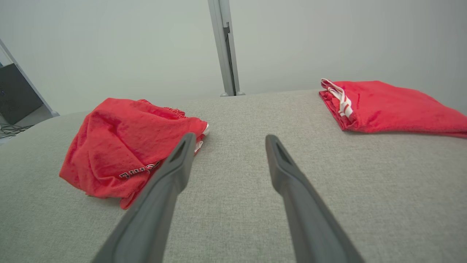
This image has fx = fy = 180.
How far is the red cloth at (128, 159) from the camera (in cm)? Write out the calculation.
Physical span ≈ 12.7 cm
Opposite edges: (114, 197), (151, 104)
Span in pixels = √((151 − 114)² + (197 − 104)²) = 100 px
Distance = focal length × physical span / span in pixels = 180 × 12.7 / 100 = 22.9 cm
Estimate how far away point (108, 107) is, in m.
0.216
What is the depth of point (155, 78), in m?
0.768
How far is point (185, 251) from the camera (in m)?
0.178
